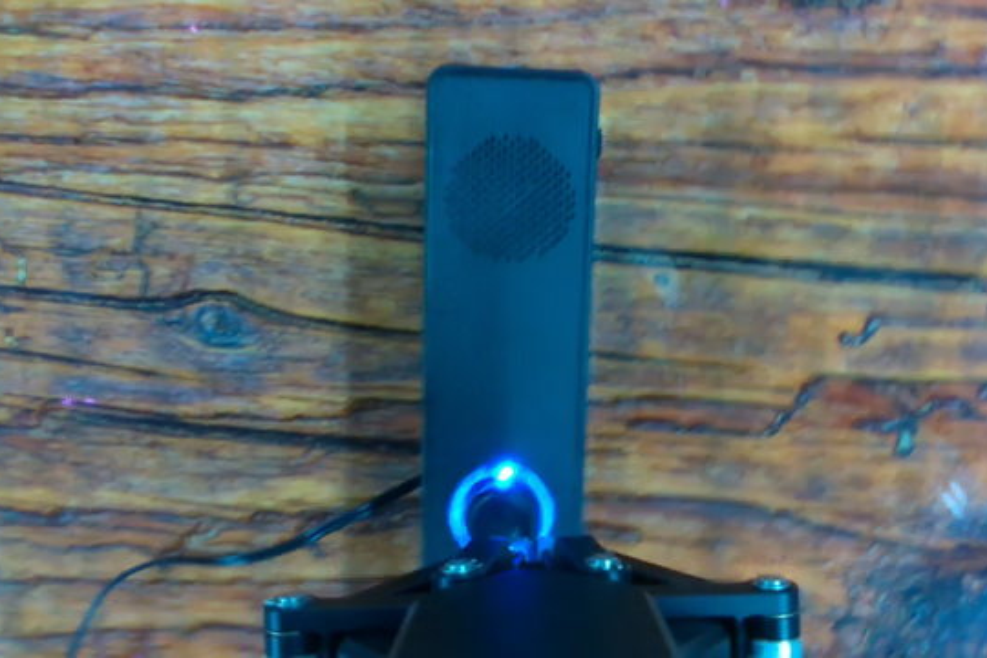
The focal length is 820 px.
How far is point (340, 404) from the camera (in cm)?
35.9
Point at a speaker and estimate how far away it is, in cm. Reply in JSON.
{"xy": [512, 116], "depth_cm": 27.8}
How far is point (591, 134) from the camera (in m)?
0.280
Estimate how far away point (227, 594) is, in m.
0.376
